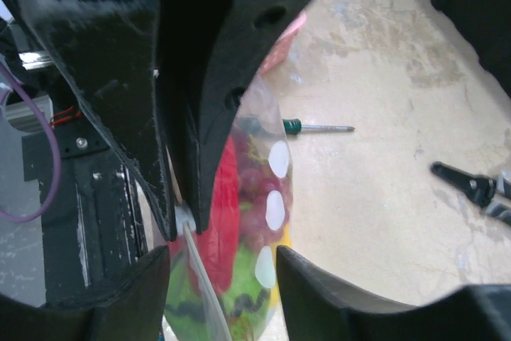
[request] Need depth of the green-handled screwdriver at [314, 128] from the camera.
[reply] The distance between the lens and the green-handled screwdriver at [314, 128] is 41.4 cm.
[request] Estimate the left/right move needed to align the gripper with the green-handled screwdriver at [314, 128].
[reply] The lateral move that lines the hand up with the green-handled screwdriver at [314, 128] is 12.4 cm to the right.
